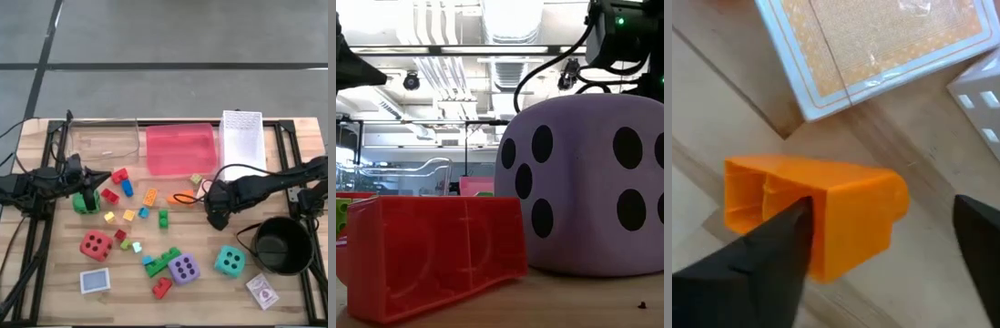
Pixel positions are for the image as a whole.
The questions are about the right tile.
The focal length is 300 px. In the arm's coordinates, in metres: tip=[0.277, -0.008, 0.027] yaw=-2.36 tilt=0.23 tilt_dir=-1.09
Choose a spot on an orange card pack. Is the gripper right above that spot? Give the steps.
Orange card pack: pixel (873, 41)
Going straight down, the gripper lands at: (890, 213)
Gap right in the picture ≈ -0.005 m
Gap up in the picture ≈ 0.066 m
Picture right, in the arm's axes = (cos(yaw), sin(yaw)) = (cos(-2.36), sin(-2.36)) = (-0.710, -0.704)
Picture up, in the arm's axes = (-sin(yaw), cos(yaw)) = (0.704, -0.710)
Move = gap right × picture right + gap up × picture up = -0.005 × (-0.710, -0.704) + 0.066 × (0.704, -0.710) = (0.050, -0.043) m
Target = tip + move = (0.277, -0.008) + (0.050, -0.043) = (0.327, -0.051) m
Length of the move = √(0.050² + (-0.043)²) = 0.066 m
Lined up (within 0.02 m)? 0.066 ≥ 0.02, so no
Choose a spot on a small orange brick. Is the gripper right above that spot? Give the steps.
Small orange brick: pixel (837, 214)
Going straight down, the gripper lands at: (890, 213)
Gap right in the picture ≈ -0.019 m
Gap up in the picture ≈ 0.005 m
Picture right, in the arm's axes = (cos(yaw), sin(yaw)) = (cos(-2.36), sin(-2.36)) = (-0.710, -0.704)
Picture up, in the arm's axes = (-sin(yaw), cos(yaw)) = (0.704, -0.710)
Move = gap right × picture right + gap up × picture up = -0.019 × (-0.710, -0.704) + 0.005 × (0.704, -0.710) = (0.017, 0.010) m
Target = tip + move = (0.277, -0.008) + (0.017, 0.010) = (0.294, 0.002) m
Length of the move = √(0.017² + 0.010²) = 0.01972 m
Lined up (within 0.02 m)? 0.01972 < 0.02, so yes
